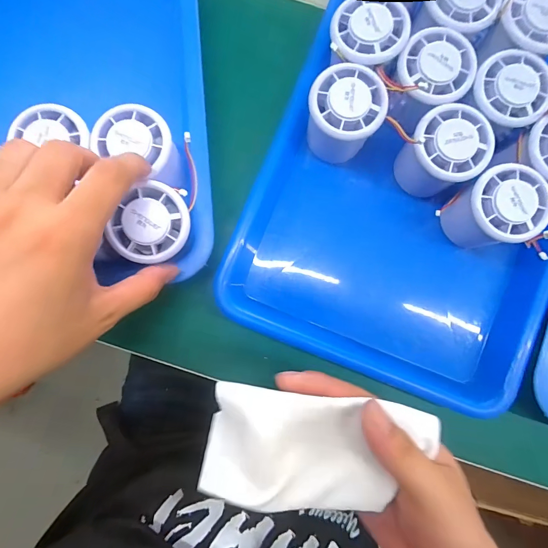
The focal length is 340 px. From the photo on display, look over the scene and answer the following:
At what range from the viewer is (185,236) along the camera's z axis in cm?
23.9

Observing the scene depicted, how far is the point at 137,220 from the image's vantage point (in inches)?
9.00

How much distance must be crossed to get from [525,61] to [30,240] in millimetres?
339

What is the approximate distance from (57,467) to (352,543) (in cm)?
86.5

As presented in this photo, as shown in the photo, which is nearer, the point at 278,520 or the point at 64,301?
the point at 64,301

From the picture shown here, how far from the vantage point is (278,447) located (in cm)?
18.9

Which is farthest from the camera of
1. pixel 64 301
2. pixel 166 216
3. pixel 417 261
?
pixel 417 261

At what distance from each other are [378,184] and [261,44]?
17.4cm

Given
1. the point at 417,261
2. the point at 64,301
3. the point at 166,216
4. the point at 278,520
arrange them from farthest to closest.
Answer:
1. the point at 417,261
2. the point at 278,520
3. the point at 166,216
4. the point at 64,301

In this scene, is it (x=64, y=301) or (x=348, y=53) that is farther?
(x=348, y=53)

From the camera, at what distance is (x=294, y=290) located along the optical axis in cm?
29.3

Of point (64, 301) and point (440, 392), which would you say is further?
point (440, 392)

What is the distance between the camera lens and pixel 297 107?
26.8 centimetres

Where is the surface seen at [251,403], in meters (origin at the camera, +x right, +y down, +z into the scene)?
(-0.013, 0.074, 0.191)

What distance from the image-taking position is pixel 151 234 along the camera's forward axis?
232 millimetres

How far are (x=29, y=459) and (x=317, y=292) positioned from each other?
2.910ft

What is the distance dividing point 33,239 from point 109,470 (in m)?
0.286

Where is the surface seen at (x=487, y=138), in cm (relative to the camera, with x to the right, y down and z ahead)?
(15.3, -9.7, 24.0)

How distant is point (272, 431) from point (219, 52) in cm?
31.4

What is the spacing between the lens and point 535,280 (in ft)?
0.885

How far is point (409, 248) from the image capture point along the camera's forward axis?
0.308 m

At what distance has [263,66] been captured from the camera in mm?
318

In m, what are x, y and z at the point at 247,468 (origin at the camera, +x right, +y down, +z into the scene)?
(-0.015, 0.112, 0.193)
